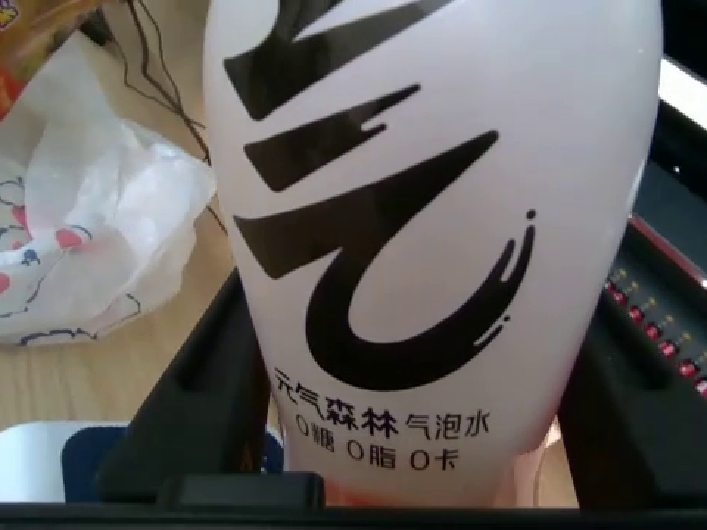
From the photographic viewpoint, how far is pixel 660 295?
2.391m

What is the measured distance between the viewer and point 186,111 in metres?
0.725

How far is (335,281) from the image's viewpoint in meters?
0.066

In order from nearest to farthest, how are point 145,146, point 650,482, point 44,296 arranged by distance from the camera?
point 650,482
point 44,296
point 145,146

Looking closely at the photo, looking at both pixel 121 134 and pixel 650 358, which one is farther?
pixel 121 134

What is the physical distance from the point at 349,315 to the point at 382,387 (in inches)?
0.54

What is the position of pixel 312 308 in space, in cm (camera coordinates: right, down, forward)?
(-0.5, 0.6, 7.0)

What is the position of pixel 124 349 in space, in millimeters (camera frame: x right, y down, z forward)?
(-131, 49, 283)

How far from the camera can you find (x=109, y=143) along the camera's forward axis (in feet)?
1.149

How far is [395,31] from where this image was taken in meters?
0.051

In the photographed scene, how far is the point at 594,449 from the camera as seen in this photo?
8.0cm

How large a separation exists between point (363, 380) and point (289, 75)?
0.044m

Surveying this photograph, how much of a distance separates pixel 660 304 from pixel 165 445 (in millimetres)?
2784

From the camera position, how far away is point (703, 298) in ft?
7.569

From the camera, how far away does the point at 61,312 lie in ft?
0.736

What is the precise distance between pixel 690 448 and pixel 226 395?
69 millimetres

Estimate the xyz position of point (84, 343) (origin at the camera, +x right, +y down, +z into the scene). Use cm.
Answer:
(-14.2, 4.2, 26.2)

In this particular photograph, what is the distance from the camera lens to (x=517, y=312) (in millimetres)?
67

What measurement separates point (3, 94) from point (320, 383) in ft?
1.008

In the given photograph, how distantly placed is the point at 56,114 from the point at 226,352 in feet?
1.138

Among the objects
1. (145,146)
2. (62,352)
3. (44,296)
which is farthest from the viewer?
(145,146)

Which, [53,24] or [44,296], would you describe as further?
[53,24]
